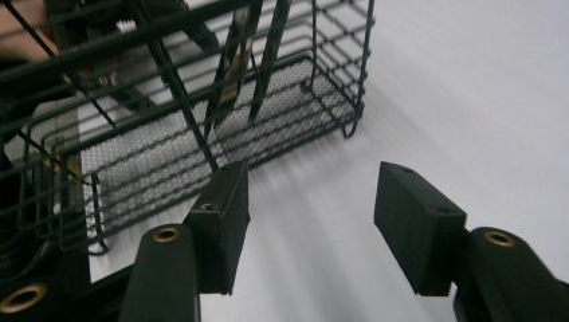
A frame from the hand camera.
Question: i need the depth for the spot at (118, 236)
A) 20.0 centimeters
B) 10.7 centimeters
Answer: A)

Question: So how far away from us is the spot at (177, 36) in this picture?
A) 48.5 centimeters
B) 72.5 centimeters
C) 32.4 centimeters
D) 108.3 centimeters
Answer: C)

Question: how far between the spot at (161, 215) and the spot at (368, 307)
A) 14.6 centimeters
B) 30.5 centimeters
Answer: A)

